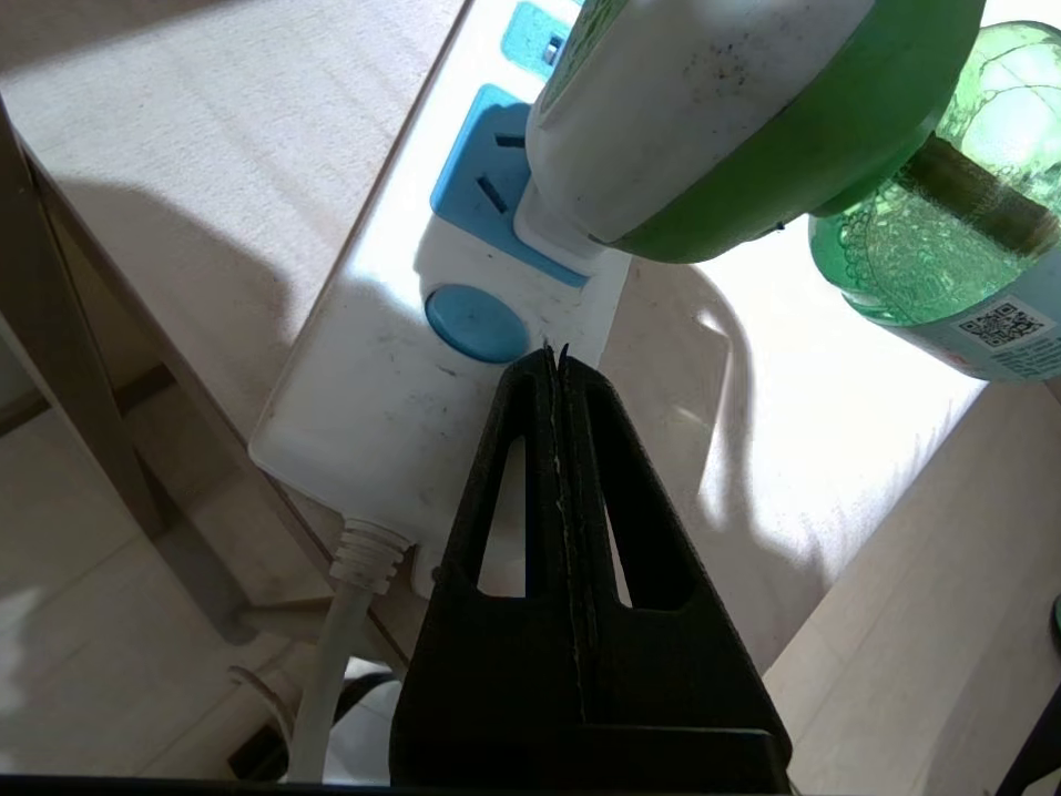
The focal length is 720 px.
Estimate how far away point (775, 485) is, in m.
0.210
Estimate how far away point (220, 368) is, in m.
0.150
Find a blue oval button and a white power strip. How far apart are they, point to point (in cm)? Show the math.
Blue oval button: pixel (479, 326), depth ≈ 13.7 cm
White power strip: pixel (366, 437), depth ≈ 12.9 cm
Offset in the image plane ≈ 2.9 cm
Depth offset = 13.7 − 12.9 = 0.8 cm
Distance = √(offset in the image plane² + depth offset²) = √(2.9² + 0.8²) = 3.0 cm
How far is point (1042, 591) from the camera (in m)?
1.334
